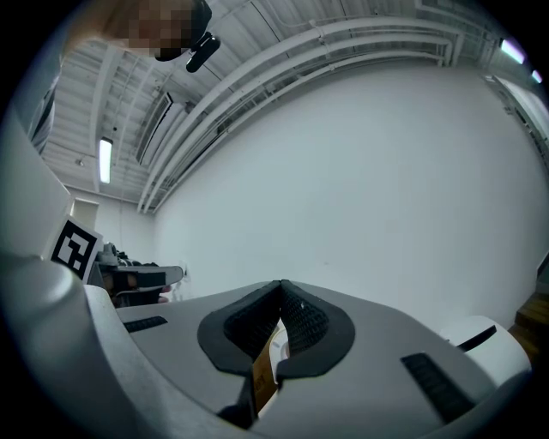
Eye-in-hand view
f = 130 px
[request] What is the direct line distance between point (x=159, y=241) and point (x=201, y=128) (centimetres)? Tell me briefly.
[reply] Straight-line distance, point (x=159, y=241) to point (x=201, y=128): 227.9 cm.
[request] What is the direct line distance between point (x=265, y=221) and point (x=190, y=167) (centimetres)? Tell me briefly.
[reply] Straight-line distance, point (x=265, y=221) to point (x=190, y=167): 153.2 cm.
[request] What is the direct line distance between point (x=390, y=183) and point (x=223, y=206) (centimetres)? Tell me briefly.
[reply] Straight-line distance, point (x=390, y=183) to point (x=223, y=206): 126.5 cm.
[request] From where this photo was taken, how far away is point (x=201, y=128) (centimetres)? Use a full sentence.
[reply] Point (x=201, y=128) lies at roughly 110.0 cm from the camera.
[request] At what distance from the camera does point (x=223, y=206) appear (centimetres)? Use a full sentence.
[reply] The camera sees point (x=223, y=206) at a depth of 115.9 cm.
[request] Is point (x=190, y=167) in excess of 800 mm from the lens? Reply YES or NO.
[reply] YES
